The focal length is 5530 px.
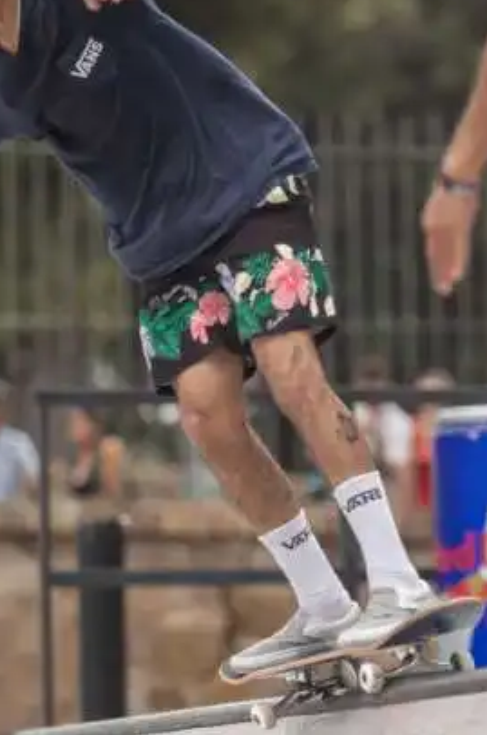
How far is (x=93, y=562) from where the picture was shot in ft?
52.8

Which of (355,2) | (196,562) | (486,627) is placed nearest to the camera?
(486,627)

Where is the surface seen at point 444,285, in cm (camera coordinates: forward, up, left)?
(978, 15, -36)

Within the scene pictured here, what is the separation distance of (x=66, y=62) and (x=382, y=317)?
1627 cm

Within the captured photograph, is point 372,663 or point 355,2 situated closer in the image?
point 372,663

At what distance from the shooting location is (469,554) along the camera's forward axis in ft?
47.0

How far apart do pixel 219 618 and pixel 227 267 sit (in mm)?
14286

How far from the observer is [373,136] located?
2582cm

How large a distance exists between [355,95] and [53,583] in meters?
42.5

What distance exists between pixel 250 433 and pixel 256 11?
91.3 ft

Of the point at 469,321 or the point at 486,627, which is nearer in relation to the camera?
the point at 486,627

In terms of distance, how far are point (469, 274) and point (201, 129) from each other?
2082 centimetres

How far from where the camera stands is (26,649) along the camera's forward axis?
24.4 meters

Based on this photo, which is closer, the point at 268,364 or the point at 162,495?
the point at 268,364

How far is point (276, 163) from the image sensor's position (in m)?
10.0

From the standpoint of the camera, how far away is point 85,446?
82.8 feet

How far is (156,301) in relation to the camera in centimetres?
1022

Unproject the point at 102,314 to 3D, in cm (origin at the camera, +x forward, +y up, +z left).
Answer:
(2664, 26, 68)

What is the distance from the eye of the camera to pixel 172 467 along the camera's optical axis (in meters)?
26.3

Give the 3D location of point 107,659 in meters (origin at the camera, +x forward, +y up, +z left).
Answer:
(16.16, -0.85, 0.40)

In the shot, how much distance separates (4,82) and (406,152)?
1581cm

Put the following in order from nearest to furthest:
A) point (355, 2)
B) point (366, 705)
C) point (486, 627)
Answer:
point (366, 705) → point (486, 627) → point (355, 2)

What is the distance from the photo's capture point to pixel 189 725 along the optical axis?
9.70m
